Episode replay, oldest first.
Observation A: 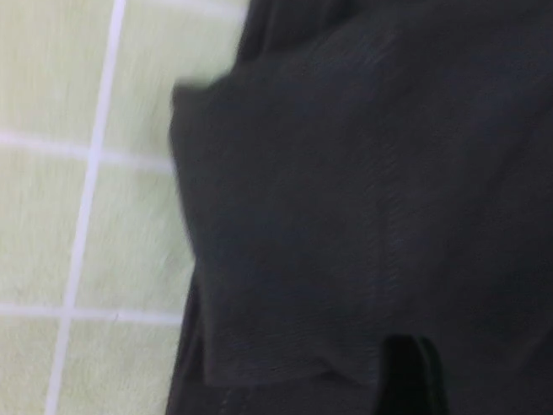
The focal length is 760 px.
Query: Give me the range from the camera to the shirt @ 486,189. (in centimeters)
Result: Approx. 21.6 centimeters.
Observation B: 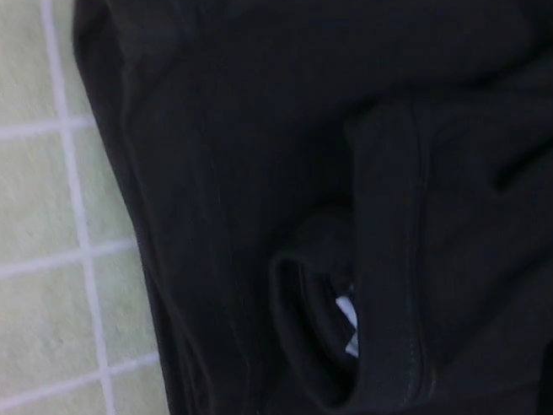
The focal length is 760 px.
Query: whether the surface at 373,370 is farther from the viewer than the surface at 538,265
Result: No.
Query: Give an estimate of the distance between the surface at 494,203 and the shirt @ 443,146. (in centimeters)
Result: Approx. 2.7 centimeters.
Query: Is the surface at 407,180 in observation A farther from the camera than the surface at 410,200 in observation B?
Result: No.
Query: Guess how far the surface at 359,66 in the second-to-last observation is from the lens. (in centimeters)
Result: Approx. 19.4 centimeters.
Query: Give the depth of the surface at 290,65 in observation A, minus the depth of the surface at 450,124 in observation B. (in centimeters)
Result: -5.4 centimeters.
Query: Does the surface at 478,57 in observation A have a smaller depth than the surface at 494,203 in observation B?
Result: Yes.
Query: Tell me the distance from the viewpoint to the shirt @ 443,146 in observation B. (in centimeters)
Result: Approx. 24.3 centimeters.
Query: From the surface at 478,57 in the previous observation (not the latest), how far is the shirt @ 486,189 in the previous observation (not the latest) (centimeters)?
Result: Approx. 3.8 centimeters.
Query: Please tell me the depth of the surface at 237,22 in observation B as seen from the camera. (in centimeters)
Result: Approx. 20.6 centimeters.
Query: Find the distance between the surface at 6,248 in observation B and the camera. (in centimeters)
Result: Approx. 21.6 centimeters.
